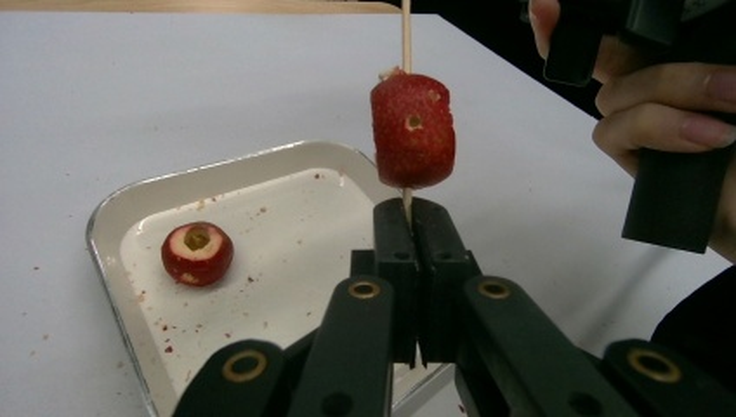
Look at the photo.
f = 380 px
[request] Is it the case that the tray at (111, 209) lies farther from the camera than the spot at (203, 150)?
[reply] No.
[request] What's the z-distance of the spot at (179, 282) from the camera?
[reply] 6.4 inches.
[request] Checking: how far is the spot at (318, 301) from my camera right now?
[reply] 7.0 inches.
[request] depth from camera for the spot at (61, 106)
[reply] 9.2 inches.
[request] Camera-wise, the spot at (278, 291) or the spot at (565, 191), which is closer?
[reply] The spot at (278, 291).
[request] I need to know if the spot at (587, 393) is closer than 0.8 inches to the camera.
[reply] No.
[request] How far is the tray at (111, 209) away from the spot at (278, 291)?
[reply] 3.4 inches.
